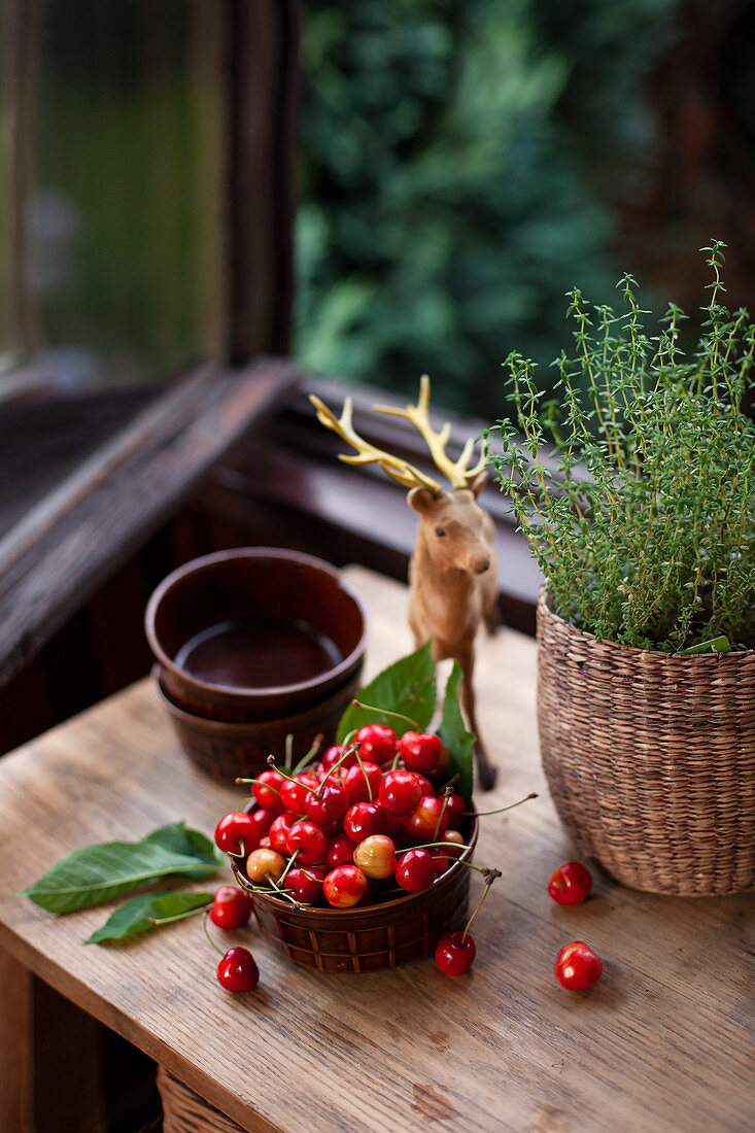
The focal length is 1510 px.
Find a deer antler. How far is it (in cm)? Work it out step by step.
Position in the image: (371, 450)
Opposite edges: (310, 400), (438, 495)
Apparent size = sqrt((438 - 310)^2 + (495 - 400)^2) = 159 px
True size: about 7.8 cm
Distance from the camera = focal length * true size / apparent size = 1510 * 7.8 / 159 = 74.1 cm
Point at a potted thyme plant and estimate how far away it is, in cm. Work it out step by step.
Position in the image: (645, 590)
Opposite edges: (627, 278), (663, 890)
Apparent size = sqrt((663 - 627)^2 + (890 - 278)^2) = 613 px
True size: about 27.4 cm
Distance from the camera = focal length * true size / apparent size = 1510 * 27.4 / 613 = 67.5 cm
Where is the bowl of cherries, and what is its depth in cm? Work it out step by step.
Position in the image: (356, 851)
Opposite edges: (254, 910), (458, 794)
Apparent size = sqrt((458 - 254)^2 + (910 - 794)^2) = 235 px
True size: about 10.5 cm
Distance from the camera = focal length * true size / apparent size = 1510 * 10.5 / 235 = 67.5 cm
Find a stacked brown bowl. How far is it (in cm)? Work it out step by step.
Position in the image: (254, 656)
Opposite edges: (209, 774), (295, 552)
Apparent size = sqrt((295 - 209)^2 + (774 - 552)^2) = 238 px
True size: about 13.4 cm
Distance from the camera = focal length * true size / apparent size = 1510 * 13.4 / 238 = 85.0 cm
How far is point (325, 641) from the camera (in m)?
0.874
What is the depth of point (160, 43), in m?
1.073
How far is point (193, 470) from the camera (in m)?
1.017
